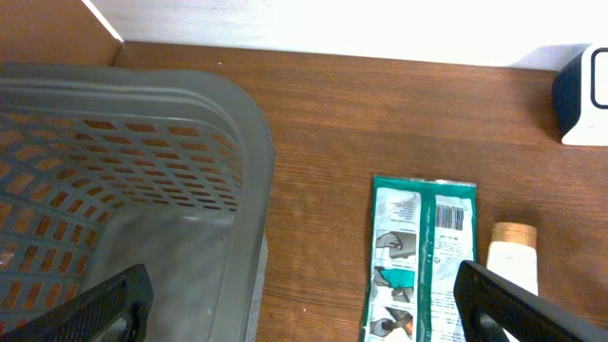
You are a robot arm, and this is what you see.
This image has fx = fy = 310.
Query: Shifting the gripper to the camera's left: is that moving closer to the green packet seen at (423, 209)?
Result: No
Query: Which side of the green packet seen at (423, 209) is its near side to the gripper, left or right, as the camera sees it?
Result: Left
